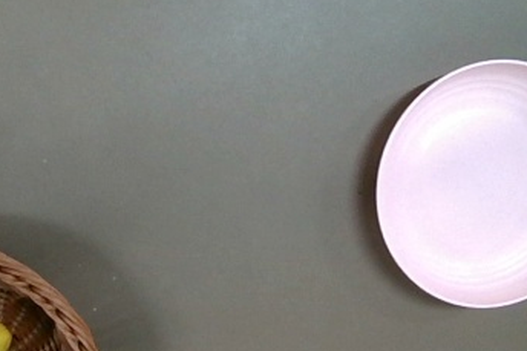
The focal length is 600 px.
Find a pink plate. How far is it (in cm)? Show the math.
Pixel: (495, 160)
Opposite edges: (493, 60), (493, 305)
Size in pixels = 305 - 60 = 245 px
Actual size ~ 19.7 cm
Depth = focal length * actual size / size in pixels = 600 * 19.7 / 245 = 48.2 cm
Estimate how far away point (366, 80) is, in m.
0.463
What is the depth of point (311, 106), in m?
0.461
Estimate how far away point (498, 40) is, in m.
0.470
